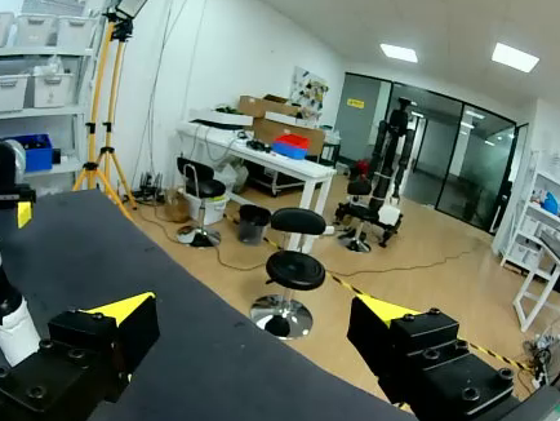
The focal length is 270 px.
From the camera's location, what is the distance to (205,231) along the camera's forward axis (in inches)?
85.72

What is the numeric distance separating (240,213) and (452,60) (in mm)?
3696

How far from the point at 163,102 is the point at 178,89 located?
0.729 ft

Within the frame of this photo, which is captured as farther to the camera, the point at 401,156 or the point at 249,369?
the point at 401,156

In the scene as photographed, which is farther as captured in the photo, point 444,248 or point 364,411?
point 444,248

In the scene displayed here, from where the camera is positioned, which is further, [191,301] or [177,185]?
[177,185]

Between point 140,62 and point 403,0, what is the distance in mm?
2697

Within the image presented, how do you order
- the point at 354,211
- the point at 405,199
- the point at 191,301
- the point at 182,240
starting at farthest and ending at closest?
the point at 405,199 > the point at 354,211 > the point at 182,240 > the point at 191,301

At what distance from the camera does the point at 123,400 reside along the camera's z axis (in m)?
0.232

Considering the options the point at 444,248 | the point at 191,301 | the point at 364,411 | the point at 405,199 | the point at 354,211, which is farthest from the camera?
the point at 405,199

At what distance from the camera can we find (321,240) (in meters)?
2.606

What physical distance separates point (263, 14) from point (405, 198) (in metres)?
4.124

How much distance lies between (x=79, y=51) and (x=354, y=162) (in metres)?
5.244

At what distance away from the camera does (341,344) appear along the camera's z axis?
1.397 meters

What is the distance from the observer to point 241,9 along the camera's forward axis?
2616 mm

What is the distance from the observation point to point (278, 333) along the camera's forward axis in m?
1.393

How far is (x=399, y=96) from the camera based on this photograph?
15.576 feet

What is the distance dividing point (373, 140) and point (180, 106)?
4.016 m

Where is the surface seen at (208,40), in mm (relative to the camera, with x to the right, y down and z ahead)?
(-745, -1855, 2477)

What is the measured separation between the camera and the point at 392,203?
2980 mm

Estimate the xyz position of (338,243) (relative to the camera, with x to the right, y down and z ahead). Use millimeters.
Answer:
(578, 321, 2618)

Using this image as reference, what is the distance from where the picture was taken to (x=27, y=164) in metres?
1.169

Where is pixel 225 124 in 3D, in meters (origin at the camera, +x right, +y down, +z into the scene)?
(-0.474, -0.755, 2.272)
